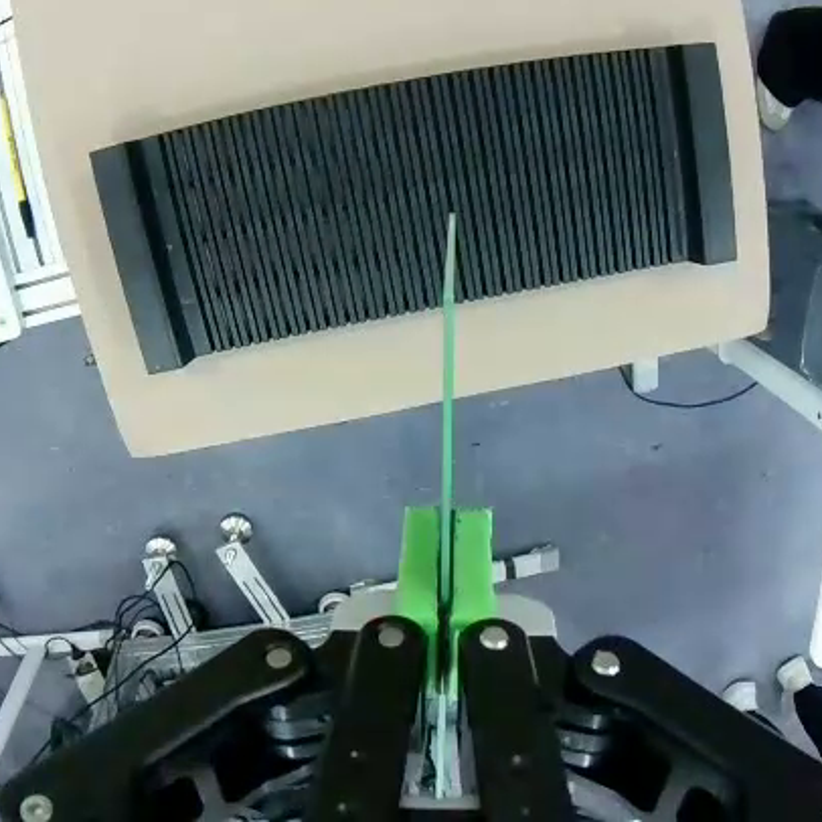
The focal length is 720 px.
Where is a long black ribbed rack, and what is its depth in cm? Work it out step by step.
Pixel: (290, 219)
Opposite edges: (398, 83), (439, 290)
Apparent size = sqrt((439 - 398)^2 + (290 - 83)^2) = 211 px
Actual size: about 16.3 cm
Distance = focal length * actual size / apparent size = 720 * 16.3 / 211 = 55.6 cm
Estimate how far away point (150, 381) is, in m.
0.589
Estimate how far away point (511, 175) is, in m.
0.543
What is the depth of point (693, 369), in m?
1.656
